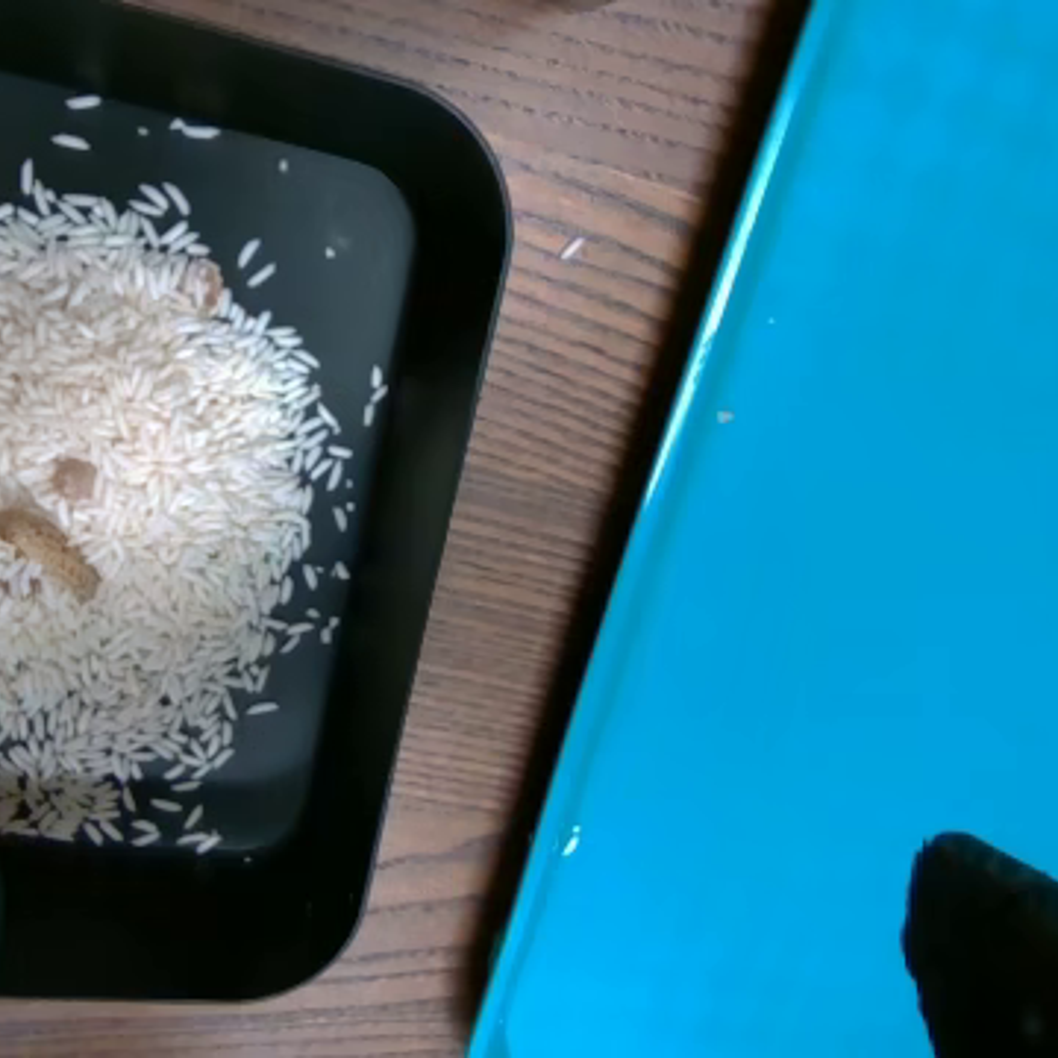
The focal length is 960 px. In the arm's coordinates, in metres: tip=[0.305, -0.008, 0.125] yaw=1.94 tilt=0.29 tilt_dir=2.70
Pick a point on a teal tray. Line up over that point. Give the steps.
Teal tray: at (997, 618)
Spot straight below the gripper: (328, 536)
Error right in the picture ≈ 0.189 m
Error up in the picture ≈ -0.035 m
Picture right, in the arm's axes = (cos(yaw), sin(yaw)) = (cos(1.94), sin(1.94)) = (-0.361, 0.933)
Picture up, in the arm's axes = (-sin(yaw), cos(yaw)) = (-0.933, -0.361)
Move = error right · picture right + error up · picture up = 0.189 · (-0.361, 0.933) + (-0.035) · (-0.933, -0.361) = (-0.036, 0.189) m
New position = tip + move = (0.305, -0.008) + (-0.036, 0.189) = (0.269, 0.181) m
Distance to move = √((-0.036)² + 0.189²) = 0.192 m
Lined up before the move (within 0.02 m)? 0.192 ≥ 0.02, so no
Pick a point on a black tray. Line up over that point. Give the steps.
Black tray: at (357, 174)
Spot straight below the gripper: (328, 536)
Error right in the picture ≈ 0.008 m
Error up in the picture ≈ 0.078 m
Picture right, in the arm's axes = (cos(yaw), sin(yaw)) = (cos(1.94), sin(1.94)) = (-0.361, 0.933)
Picture up, in the arm's axes = (-sin(yaw), cos(yaw)) = (-0.933, -0.361)
Move = error right · picture right + error up · picture up = 0.008 · (-0.361, 0.933) + 0.078 · (-0.933, -0.361) = (-0.076, -0.021) m
New position = tip + move = (0.305, -0.008) + (-0.076, -0.021) = (0.229, -0.029) m
Distance to move = √((-0.076)² + (-0.021)²) = 0.079 m
Lined up before the move (within 0.02 m)? 0.079 ≥ 0.02, so no
